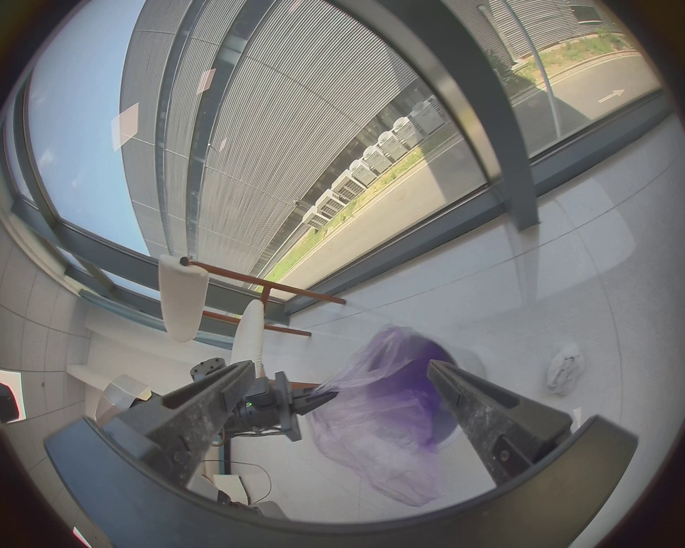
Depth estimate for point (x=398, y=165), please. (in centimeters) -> I'd estimate 42.1 cm.
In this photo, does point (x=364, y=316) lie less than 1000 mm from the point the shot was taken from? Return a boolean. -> true
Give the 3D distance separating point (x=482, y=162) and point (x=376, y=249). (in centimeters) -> 47.4 cm or so.
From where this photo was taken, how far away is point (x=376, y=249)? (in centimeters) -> Approximately 72.9 cm.
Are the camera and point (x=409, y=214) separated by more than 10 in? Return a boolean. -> true
